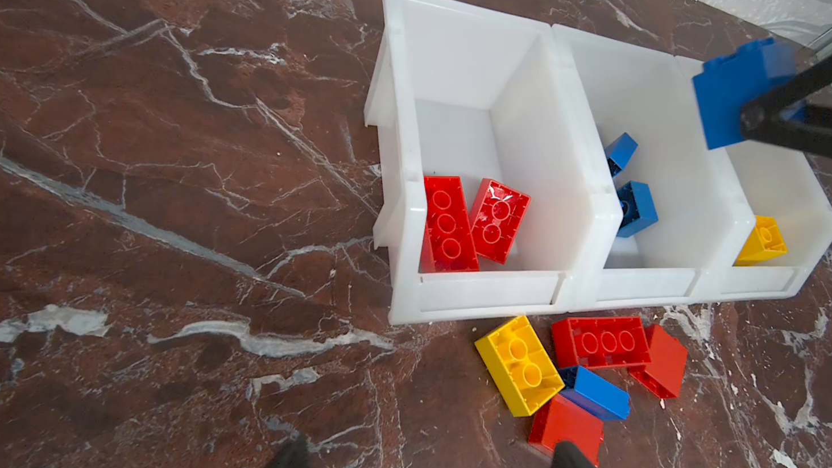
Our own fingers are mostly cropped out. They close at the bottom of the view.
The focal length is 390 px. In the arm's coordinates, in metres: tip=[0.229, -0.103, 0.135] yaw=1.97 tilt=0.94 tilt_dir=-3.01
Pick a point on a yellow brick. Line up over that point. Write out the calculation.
Yellow brick: pixel (512, 352)
Spot straight below the gripper: (343, 450)
Offset right in the image ~ 0.098 m
Offset up in the image ~ 0.051 m
Image right, in the arm's axes = (cos(yaw), sin(yaw)) = (cos(1.97), sin(1.97)) = (-0.389, 0.921)
Image up, in the arm's axes = (-sin(yaw), cos(yaw)) = (-0.921, -0.389)
Move = offset right * image right + offset up * image up = 0.098 * (-0.389, 0.921) + 0.051 * (-0.921, -0.389) = (-0.085, 0.070) m
New position = tip + move = (0.229, -0.103) + (-0.085, 0.070) = (0.144, -0.033) m
Distance to move = sqrt((-0.085)**2 + 0.070**2) = 0.110 m
Already lined up (within 0.02 m)? 0.110 >= 0.02, so no
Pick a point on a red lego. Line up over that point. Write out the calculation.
Red lego: pixel (596, 343)
Spot straight below the gripper: (343, 450)
Offset right in the image ~ 0.158 m
Offset up in the image ~ 0.057 m
Image right, in the arm's axes = (cos(yaw), sin(yaw)) = (cos(1.97), sin(1.97)) = (-0.389, 0.921)
Image up, in the arm's axes = (-sin(yaw), cos(yaw)) = (-0.921, -0.389)
Move = offset right * image right + offset up * image up = 0.158 * (-0.389, 0.921) + 0.057 * (-0.921, -0.389) = (-0.114, 0.123) m
New position = tip + move = (0.229, -0.103) + (-0.114, 0.123) = (0.115, 0.020) m
Distance to move = sqrt((-0.114)**2 + 0.123**2) = 0.168 m
Already lined up (within 0.02 m)? 0.168 >= 0.02, so no
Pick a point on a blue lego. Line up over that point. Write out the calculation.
Blue lego: pixel (592, 393)
Spot straight below the gripper: (343, 450)
Offset right in the image ~ 0.140 m
Offset up in the image ~ 0.027 m
Image right, in the arm's axes = (cos(yaw), sin(yaw)) = (cos(1.97), sin(1.97)) = (-0.389, 0.921)
Image up, in the arm's axes = (-sin(yaw), cos(yaw)) = (-0.921, -0.389)
Move = offset right * image right + offset up * image up = 0.140 * (-0.389, 0.921) + 0.027 * (-0.921, -0.389) = (-0.079, 0.118) m
New position = tip + move = (0.229, -0.103) + (-0.079, 0.118) = (0.150, 0.015) m
Distance to move = sqrt((-0.079)**2 + 0.118**2) = 0.142 m
Already lined up (within 0.02 m)? 0.142 >= 0.02, so no
